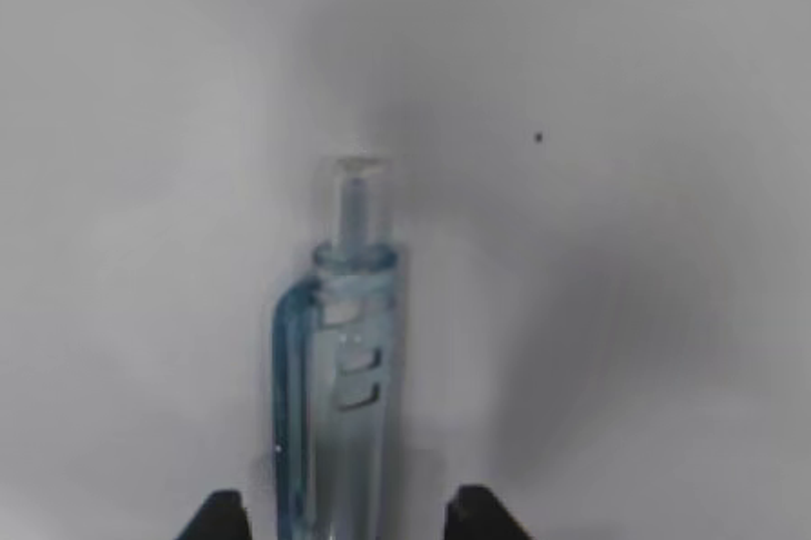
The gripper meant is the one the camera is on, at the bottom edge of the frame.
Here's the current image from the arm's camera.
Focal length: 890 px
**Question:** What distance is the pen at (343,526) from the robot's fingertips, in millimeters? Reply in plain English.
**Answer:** The distance separating the pen at (343,526) from the fingertips is 3 mm.

